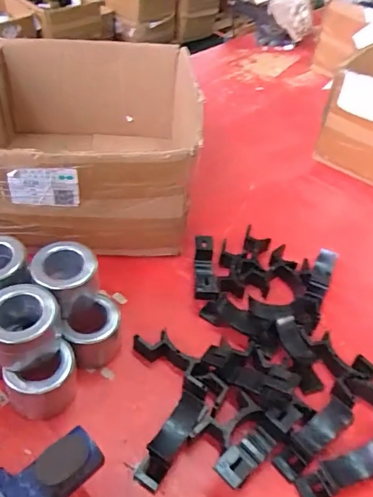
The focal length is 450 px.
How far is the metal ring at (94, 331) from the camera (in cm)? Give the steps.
Endpoints: (98, 293), (98, 369)
Physical size ~ 8.6 cm
Apparent size = 369 - 293 = 76 px
Distance from the camera = focal length * physical size / apparent size = 450 * 8.6 / 76 = 50.9 cm
